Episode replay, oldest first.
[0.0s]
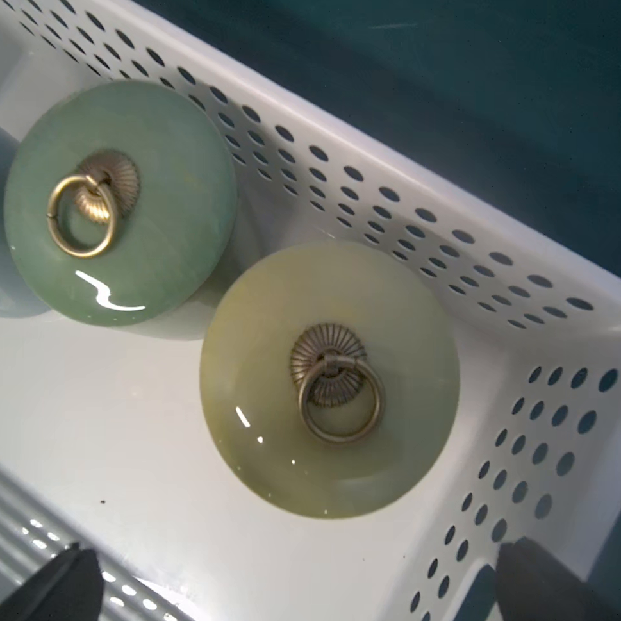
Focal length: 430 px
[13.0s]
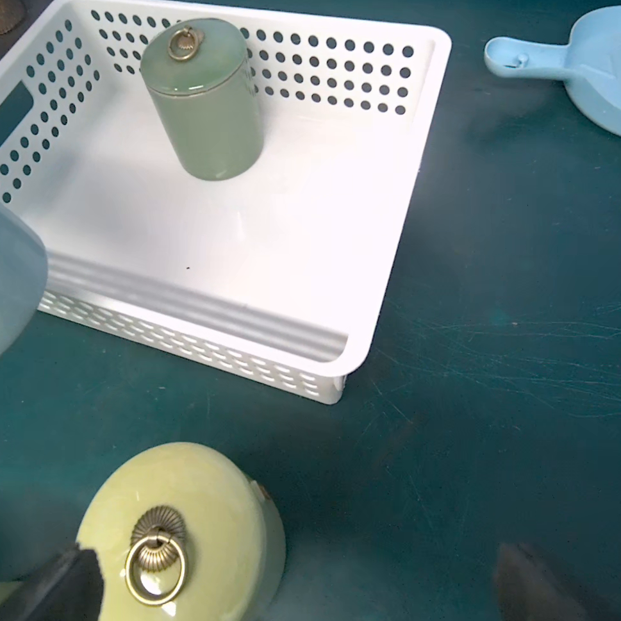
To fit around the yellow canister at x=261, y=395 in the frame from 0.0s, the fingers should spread 3.1 inches.
